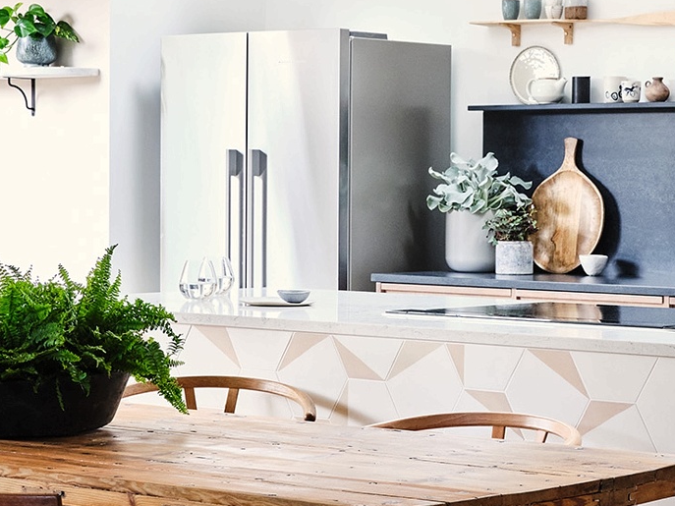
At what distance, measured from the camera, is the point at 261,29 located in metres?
7.22

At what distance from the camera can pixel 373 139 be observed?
6308 millimetres

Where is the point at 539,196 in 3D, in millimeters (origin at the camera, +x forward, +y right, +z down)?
(6478, 801, -226)

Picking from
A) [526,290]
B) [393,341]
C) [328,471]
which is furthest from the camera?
[526,290]

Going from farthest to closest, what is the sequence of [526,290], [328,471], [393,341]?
[526,290], [393,341], [328,471]

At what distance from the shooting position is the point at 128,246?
6.78 metres

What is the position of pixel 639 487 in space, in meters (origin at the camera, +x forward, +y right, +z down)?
(2.45, 0.45, 0.35)

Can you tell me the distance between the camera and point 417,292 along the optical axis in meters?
6.10

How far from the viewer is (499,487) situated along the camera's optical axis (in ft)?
7.54

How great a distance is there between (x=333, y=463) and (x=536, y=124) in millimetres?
4156

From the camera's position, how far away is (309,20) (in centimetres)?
704

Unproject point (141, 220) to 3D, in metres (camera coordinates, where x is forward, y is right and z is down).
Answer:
(6.82, -0.80, -0.13)

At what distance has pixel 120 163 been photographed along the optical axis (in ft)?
22.0

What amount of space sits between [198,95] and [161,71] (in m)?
0.35

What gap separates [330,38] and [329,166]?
1.56 feet

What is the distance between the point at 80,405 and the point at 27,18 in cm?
421

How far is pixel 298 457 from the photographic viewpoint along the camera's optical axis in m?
2.58

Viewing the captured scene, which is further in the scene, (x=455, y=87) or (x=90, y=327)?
(x=455, y=87)

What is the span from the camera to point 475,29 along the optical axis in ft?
21.7

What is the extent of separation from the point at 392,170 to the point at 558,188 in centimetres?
66

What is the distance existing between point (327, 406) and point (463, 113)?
123 inches

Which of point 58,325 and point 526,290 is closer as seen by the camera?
point 58,325
